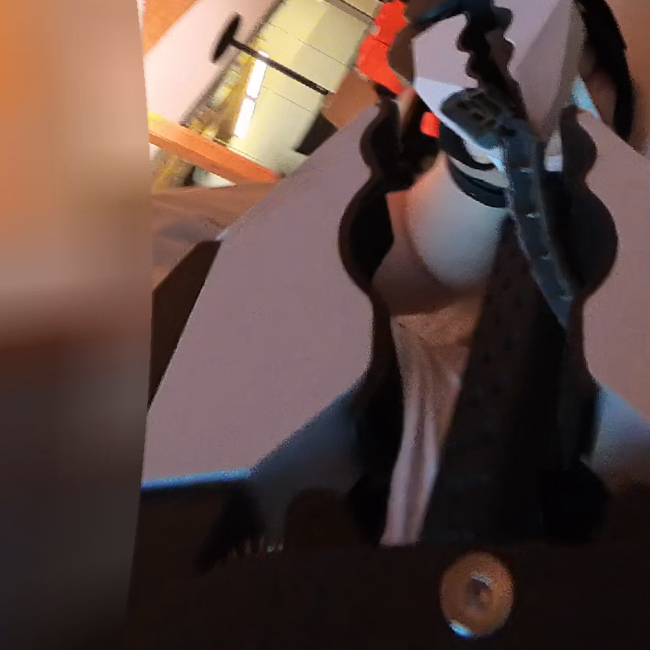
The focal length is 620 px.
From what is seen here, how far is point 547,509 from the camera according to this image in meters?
0.243

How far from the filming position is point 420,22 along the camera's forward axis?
0.780ft

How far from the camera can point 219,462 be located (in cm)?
7.5

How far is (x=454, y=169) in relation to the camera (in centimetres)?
33.6

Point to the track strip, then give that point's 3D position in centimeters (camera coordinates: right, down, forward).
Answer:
(537,211), at (5.0, -2.6, 13.9)

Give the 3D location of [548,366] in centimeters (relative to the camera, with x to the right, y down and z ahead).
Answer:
(9.8, 1.8, 26.6)

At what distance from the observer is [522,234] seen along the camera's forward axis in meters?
0.146

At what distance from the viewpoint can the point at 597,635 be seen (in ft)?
0.169

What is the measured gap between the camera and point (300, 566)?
61 mm

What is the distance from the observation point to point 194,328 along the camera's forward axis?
8.9 cm
